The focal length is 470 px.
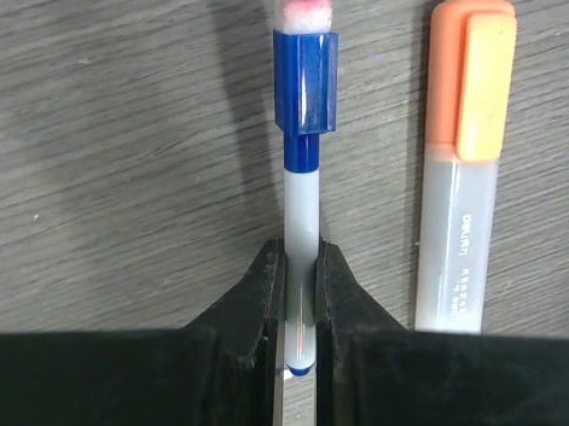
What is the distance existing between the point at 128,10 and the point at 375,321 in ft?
0.324

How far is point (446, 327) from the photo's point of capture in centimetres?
15.7

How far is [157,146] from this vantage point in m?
0.135

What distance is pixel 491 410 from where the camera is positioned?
1.24 inches

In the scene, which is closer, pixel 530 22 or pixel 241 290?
pixel 241 290

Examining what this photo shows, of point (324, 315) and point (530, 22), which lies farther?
point (530, 22)

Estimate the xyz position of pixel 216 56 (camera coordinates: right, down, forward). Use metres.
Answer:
(-0.018, -0.043, 0.129)

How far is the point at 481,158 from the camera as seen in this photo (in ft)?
0.443

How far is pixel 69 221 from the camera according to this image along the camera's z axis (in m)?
0.137

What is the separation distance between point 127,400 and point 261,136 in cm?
11.1

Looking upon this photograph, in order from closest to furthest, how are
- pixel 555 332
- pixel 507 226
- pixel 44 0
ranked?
pixel 44 0, pixel 507 226, pixel 555 332

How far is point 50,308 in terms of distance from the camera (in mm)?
145

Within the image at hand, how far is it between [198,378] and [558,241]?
16.9 cm

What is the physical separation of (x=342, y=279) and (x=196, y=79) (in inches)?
2.67

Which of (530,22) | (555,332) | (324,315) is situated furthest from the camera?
(555,332)

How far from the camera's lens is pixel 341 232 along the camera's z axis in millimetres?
153

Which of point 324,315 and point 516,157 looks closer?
point 324,315

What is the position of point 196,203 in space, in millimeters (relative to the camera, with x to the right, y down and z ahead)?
(-26, -3, 142)

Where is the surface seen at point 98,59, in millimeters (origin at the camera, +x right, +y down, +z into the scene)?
(-49, -40, 124)

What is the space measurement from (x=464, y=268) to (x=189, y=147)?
9.3 centimetres

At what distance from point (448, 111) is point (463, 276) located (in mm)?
54

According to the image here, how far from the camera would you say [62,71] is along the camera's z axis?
12.4 centimetres

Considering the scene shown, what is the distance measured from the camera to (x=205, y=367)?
4.2cm
